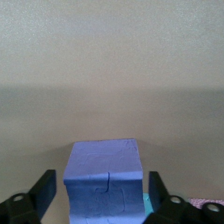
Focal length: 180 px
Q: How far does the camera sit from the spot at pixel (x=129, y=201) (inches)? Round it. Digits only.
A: 5
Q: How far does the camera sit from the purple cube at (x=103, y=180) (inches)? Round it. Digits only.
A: 5
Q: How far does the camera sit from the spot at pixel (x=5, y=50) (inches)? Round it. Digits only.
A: 6
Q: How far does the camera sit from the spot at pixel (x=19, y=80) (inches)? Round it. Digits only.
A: 7
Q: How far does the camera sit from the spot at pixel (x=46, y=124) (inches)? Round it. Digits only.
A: 7
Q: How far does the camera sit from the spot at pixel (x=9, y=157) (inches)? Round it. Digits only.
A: 8
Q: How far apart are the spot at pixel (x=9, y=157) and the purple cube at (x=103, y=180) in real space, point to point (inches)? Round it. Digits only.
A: 5
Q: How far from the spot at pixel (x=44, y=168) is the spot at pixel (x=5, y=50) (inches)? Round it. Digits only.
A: 5
